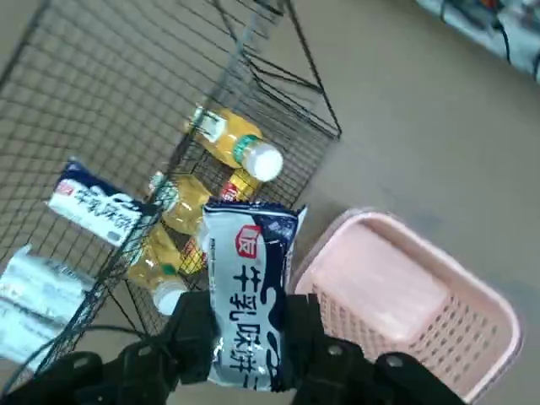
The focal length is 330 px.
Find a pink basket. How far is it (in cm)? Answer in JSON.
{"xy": [392, 293], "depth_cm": 60.3}
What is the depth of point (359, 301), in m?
0.610
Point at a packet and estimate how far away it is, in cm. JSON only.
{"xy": [250, 235], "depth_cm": 11.2}
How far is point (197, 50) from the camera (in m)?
0.616
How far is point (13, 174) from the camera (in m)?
0.678
